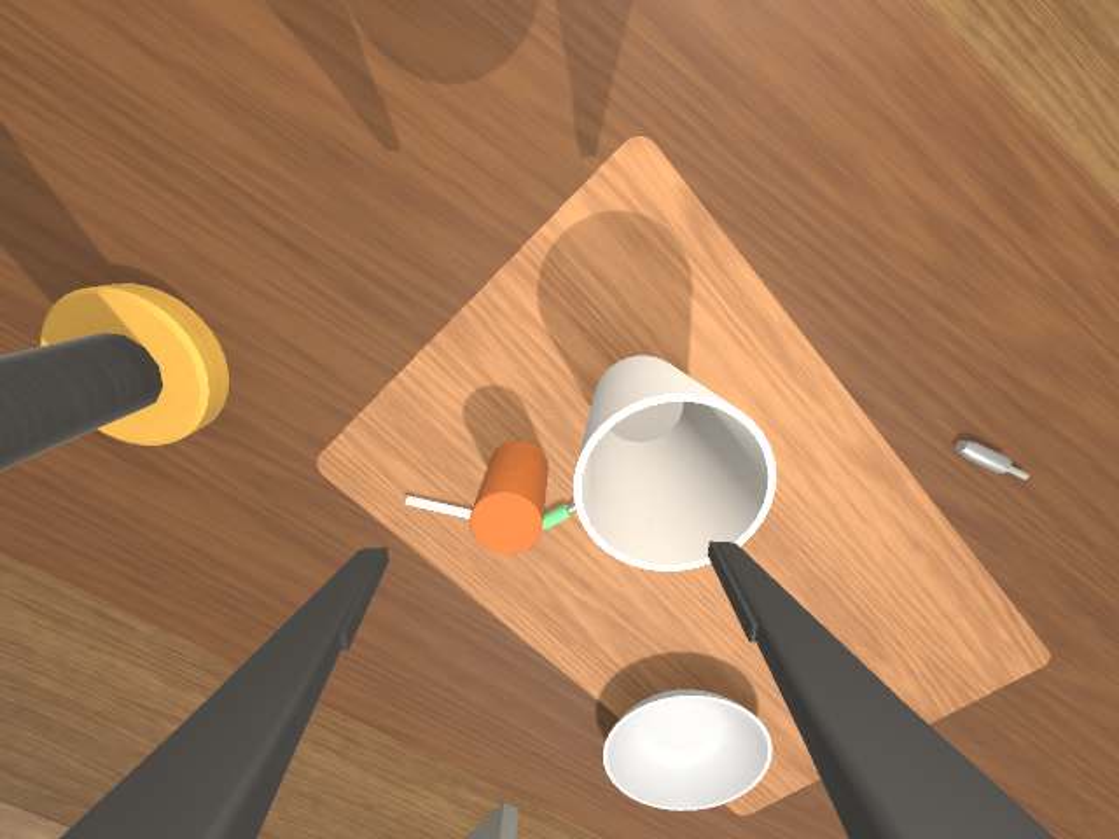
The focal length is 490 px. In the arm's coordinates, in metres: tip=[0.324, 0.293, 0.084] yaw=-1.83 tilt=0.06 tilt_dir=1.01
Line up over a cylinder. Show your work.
Cylinder: pixel (511, 499)
Where the gripper would land: (563, 366)
Gap right in the image ≈ -0.024 m
Gap up in the image ≈ -0.050 m
Image right, in the arm's axes = (cos(yaw), sin(yaw)) = (cos(-1.83), sin(-1.83)) = (-0.256, -0.967)
Image up, in the arm's axes = (-sin(yaw), cos(yaw)) = (0.967, -0.256)
Move = gap right × image right + gap up × image up = -0.024 × (-0.256, -0.967) + (-0.050) × (0.967, -0.256) = (-0.042, 0.036) m
Goal = tip + move = (0.324, 0.293) + (-0.042, 0.036) = (0.282, 0.329) m
Length of the move = √((-0.042)² + 0.036²) = 0.055 m
Lined up already (within 0.02 m)? 0.055 ≥ 0.02, so no
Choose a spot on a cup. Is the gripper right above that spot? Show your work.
Cup: pixel (668, 469)
Where the gripper would land: (563, 366)
Gap right in the image ≈ 0.057 m
Gap up in the image ≈ -0.046 m
Image right, in the arm's axes = (cos(yaw), sin(yaw)) = (cos(-1.83), sin(-1.83)) = (-0.256, -0.967)
Image up, in the arm's axes = (-sin(yaw), cos(yaw)) = (0.967, -0.256)
Move = gap right × image right + gap up × image up = 0.057 × (-0.256, -0.967) + (-0.046) × (0.967, -0.256) = (-0.059, -0.043) m
Goal = tip + move = (0.324, 0.293) + (-0.059, -0.043) = (0.265, 0.250) m
Length of the move = √((-0.059)² + (-0.043)²) = 0.073 m
Lined up (within 0.02 m)? 0.073 ≥ 0.02, so no
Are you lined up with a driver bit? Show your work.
Driver bit: pixel (437, 507)
Where the gripper would land: (563, 366)
Gap right in the image ≈ -0.079 m
Gap up in the image ≈ -0.090 m
Image right, in the arm's axes = (cos(yaw), sin(yaw)) = (cos(-1.83), sin(-1.83)) = (-0.256, -0.967)
Image up, in the arm's axes = (-sin(yaw), cos(yaw)) = (0.967, -0.256)
Move = gap right × image right + gap up × image up = -0.079 × (-0.256, -0.967) + (-0.090) × (0.967, -0.256) = (-0.067, 0.099) m
Goal = tip + move = (0.324, 0.293) + (-0.067, 0.099) = (0.257, 0.392) m
Length of the move = √((-0.067)² + 0.099²) = 0.120 m
Lined up (within 0.02 m)? 0.120 ≥ 0.02, so no
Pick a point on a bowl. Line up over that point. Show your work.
Bowl: pixel (688, 750)
Where the gripper would land: (563, 366)
Gap right in the image ≈ 0.096 m
Gap up in the image ≈ -0.309 m
Image right, in the arm's axes = (cos(yaw), sin(yaw)) = (cos(-1.83), sin(-1.83)) = (-0.256, -0.967)
Image up, in the arm's axes = (-sin(yaw), cos(yaw)) = (0.967, -0.256)
Move = gap right × image right + gap up × image up = 0.096 × (-0.256, -0.967) + (-0.309) × (0.967, -0.256) = (-0.323, -0.014) m
Goal = tip + move = (0.324, 0.293) + (-0.323, -0.014) = (0.001, 0.279) m
Length of the move = √((-0.323)² + (-0.014)²) = 0.323 m
Lined up already (within 0.02 m)? 0.323 ≥ 0.02, so no
